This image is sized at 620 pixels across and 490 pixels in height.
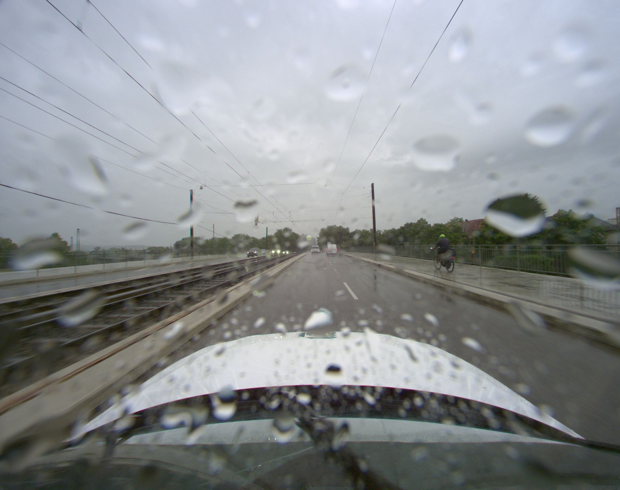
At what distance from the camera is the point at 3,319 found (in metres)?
4.85

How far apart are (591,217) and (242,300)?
74.2m

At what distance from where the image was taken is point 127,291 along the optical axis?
7.87m

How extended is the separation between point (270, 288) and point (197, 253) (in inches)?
1418

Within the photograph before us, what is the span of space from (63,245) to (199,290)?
103 meters

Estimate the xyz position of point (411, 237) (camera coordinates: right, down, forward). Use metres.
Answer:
(32.33, -2.13, 77.31)

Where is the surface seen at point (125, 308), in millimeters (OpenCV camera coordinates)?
(-4764, 1602, 5844)

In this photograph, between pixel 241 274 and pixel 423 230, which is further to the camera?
pixel 423 230

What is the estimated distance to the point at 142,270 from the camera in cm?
1916

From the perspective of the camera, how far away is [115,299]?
6.44 metres

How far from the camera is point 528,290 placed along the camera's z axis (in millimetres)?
6302

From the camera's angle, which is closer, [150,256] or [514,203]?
[150,256]

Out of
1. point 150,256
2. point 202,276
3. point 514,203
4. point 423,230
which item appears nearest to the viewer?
point 202,276

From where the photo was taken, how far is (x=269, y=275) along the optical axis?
10726 mm

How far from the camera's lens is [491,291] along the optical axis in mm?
6497

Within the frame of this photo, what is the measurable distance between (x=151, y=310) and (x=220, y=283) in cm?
419

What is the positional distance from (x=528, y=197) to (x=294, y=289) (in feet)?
311

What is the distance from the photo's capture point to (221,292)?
296 inches

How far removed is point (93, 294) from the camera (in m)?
7.70

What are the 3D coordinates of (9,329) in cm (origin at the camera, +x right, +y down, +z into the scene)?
(-548, 152, 417)

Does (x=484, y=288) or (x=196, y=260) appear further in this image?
(x=196, y=260)

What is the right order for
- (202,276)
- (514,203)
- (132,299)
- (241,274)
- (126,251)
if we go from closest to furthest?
(132,299) < (202,276) < (241,274) < (126,251) < (514,203)

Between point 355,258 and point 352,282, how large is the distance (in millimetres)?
18458
